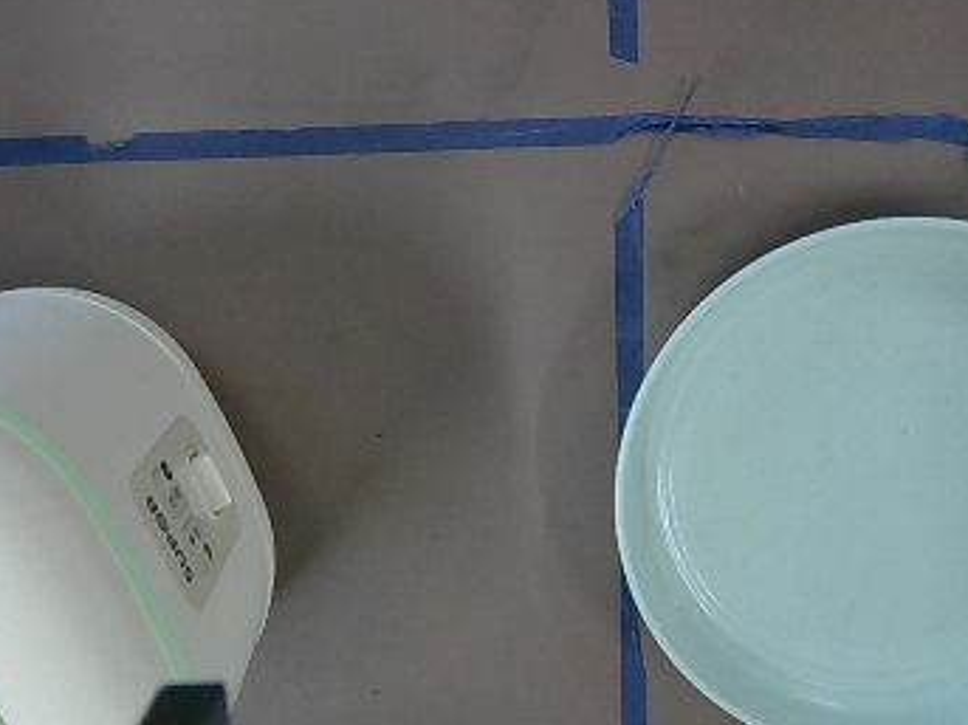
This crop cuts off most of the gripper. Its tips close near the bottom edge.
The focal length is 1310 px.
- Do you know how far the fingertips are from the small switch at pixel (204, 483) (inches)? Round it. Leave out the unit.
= 10
